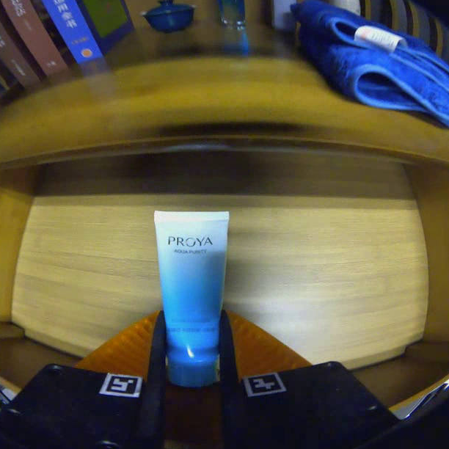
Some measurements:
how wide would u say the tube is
0.033 m.
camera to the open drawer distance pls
0.195 m.
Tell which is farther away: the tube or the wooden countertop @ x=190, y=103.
The wooden countertop.
